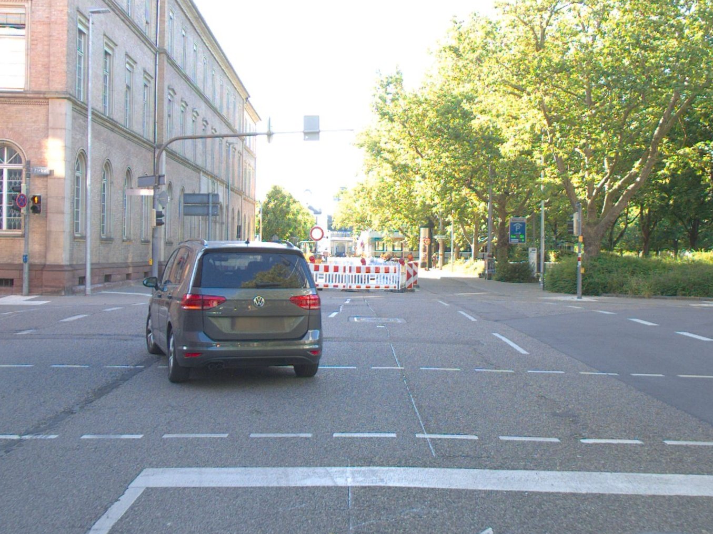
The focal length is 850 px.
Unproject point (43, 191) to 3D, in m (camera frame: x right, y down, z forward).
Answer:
(-9.73, -2.25, 26.58)

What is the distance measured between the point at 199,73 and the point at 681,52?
2909cm

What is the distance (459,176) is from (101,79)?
81.2ft

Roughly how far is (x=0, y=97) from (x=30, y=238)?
4.28 m

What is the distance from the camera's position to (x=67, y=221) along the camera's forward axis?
2650 cm

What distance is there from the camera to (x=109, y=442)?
6925mm

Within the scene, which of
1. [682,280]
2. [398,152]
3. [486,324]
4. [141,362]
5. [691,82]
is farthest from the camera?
[398,152]

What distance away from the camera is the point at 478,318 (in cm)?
1955

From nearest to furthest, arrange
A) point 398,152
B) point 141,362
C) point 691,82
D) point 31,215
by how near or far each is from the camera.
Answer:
point 141,362, point 31,215, point 691,82, point 398,152

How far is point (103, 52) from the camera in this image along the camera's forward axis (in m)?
30.5

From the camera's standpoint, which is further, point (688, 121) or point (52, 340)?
point (688, 121)

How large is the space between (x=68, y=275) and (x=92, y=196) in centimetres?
248

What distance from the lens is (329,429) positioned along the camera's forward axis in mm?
7353

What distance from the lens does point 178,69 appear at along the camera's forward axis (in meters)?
42.0

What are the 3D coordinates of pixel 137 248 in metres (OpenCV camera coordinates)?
(-9.22, -0.73, 35.90)

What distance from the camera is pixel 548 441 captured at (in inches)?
272

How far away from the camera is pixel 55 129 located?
26.5 metres

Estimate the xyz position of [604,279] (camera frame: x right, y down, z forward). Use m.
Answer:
(9.73, 0.46, 33.15)

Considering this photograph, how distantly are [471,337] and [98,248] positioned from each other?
18.9 metres

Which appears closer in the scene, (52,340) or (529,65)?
(52,340)

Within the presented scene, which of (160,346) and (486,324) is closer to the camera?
(160,346)

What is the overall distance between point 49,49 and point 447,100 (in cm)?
2676

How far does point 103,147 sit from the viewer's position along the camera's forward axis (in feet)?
101
